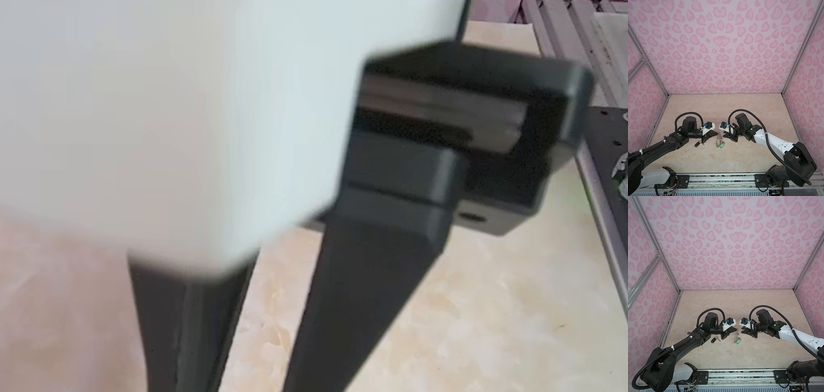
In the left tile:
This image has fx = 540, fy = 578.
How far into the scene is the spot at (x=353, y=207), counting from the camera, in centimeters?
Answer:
around 9.9 centimeters
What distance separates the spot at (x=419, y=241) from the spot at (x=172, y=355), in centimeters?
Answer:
around 5.4 centimeters
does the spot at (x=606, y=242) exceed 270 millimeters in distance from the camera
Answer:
yes
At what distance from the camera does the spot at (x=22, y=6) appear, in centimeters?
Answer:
around 3.2 centimeters
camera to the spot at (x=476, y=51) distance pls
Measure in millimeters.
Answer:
around 104 millimeters
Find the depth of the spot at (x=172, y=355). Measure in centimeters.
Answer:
around 10.8 centimeters
